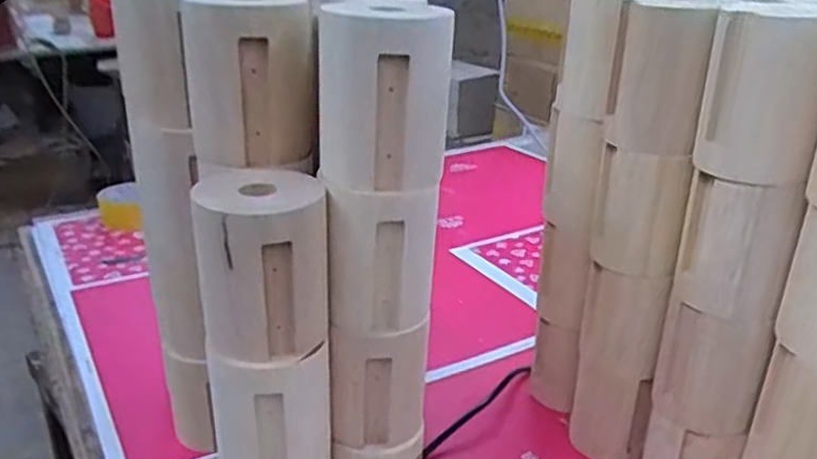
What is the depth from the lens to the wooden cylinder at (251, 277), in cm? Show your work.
Edge pixels: (259, 169), (259, 362)
Actual span across the view: about 12.2 cm
Span in pixels = 362 - 169 = 193 px
Focal length: about 710 px
Depth = focal length * actual span / span in pixels = 710 * 12.2 / 193 = 44.9 cm
